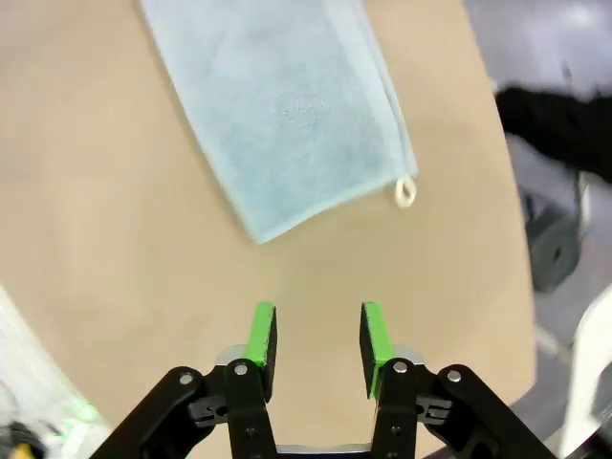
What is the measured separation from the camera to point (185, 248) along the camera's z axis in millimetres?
311

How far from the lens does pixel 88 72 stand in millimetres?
247

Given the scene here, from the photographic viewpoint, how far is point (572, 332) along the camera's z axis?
5.695 feet

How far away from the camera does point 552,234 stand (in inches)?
37.80

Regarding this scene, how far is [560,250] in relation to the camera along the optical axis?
100.5 centimetres

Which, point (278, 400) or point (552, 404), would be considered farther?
point (552, 404)

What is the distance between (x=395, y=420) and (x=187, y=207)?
0.267 m

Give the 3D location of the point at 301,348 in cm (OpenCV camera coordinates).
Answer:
(-0.7, 12.1, 36.2)

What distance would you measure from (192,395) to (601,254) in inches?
95.56

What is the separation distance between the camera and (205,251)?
31.6 cm

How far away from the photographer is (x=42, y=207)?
0.274 meters

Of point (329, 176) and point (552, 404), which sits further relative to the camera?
point (552, 404)

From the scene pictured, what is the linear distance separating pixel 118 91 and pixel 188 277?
189 mm

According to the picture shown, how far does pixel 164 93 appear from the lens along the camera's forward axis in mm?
268

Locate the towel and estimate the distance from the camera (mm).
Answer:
(282, 105), 288 mm

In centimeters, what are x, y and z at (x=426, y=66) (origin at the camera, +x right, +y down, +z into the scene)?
(11.6, -16.7, 30.0)

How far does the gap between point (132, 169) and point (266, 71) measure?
0.148 m

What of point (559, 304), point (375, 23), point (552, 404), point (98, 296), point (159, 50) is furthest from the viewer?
point (552, 404)
